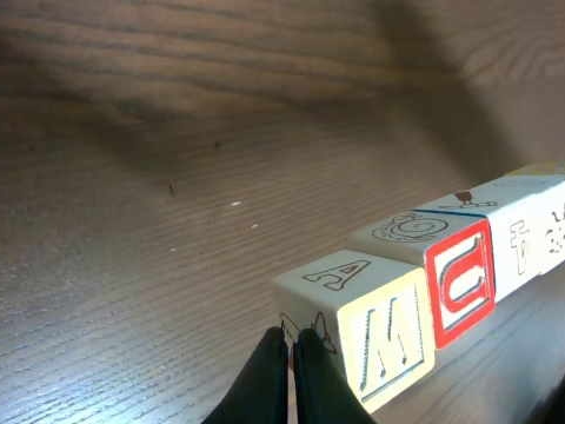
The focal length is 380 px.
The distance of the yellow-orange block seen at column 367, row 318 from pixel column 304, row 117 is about 201mm.
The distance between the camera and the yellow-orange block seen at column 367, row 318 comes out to 87mm.
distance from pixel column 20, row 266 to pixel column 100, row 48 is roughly 111mm
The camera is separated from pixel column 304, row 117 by 267mm.
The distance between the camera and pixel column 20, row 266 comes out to 167mm.
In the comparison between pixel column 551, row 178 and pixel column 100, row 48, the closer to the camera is pixel column 551, row 178.
